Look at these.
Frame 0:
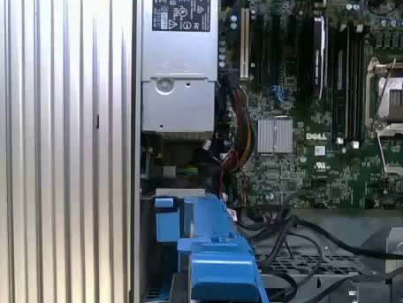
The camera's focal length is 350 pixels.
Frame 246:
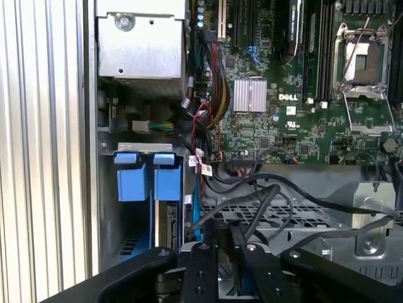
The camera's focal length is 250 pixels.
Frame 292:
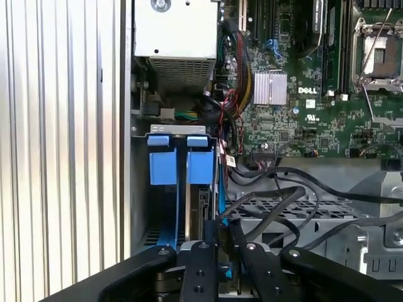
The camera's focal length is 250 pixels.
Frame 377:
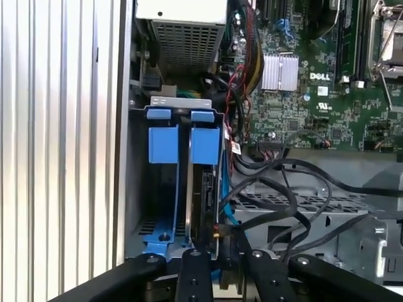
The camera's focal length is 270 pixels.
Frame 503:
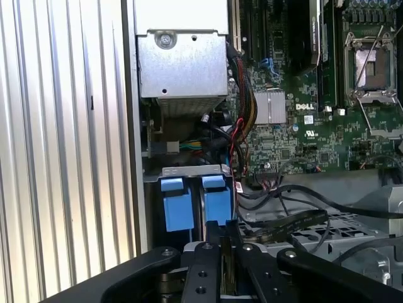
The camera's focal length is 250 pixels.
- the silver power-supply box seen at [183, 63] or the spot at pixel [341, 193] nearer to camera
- The silver power-supply box seen at [183, 63].
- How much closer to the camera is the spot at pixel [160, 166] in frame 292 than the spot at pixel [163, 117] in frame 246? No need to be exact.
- 13 cm.
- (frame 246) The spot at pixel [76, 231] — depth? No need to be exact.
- About 36 cm.
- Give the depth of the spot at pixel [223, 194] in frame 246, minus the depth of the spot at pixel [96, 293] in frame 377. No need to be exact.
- 28 cm.
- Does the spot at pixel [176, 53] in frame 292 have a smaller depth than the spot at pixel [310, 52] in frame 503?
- Yes.
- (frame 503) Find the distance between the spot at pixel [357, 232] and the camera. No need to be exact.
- About 28 cm.
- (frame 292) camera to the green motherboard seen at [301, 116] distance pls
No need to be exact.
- About 34 cm.
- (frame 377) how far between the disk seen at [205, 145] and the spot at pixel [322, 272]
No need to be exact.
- About 12 cm.
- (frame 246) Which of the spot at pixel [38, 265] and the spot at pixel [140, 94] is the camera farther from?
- The spot at pixel [38, 265].
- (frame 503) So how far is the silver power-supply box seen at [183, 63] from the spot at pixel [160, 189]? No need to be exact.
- About 9 cm.
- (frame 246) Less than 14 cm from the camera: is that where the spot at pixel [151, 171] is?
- No.
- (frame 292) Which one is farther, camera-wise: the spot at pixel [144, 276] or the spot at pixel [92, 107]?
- The spot at pixel [92, 107].
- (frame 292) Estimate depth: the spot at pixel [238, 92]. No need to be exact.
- About 27 cm.
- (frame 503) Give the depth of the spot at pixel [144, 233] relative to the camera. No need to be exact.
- About 17 cm.
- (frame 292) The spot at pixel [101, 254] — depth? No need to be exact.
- About 36 cm.
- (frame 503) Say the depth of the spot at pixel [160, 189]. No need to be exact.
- About 19 cm.
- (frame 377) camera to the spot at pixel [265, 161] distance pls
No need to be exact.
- About 33 cm.
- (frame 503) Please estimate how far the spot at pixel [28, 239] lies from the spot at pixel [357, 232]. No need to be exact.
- About 40 cm.
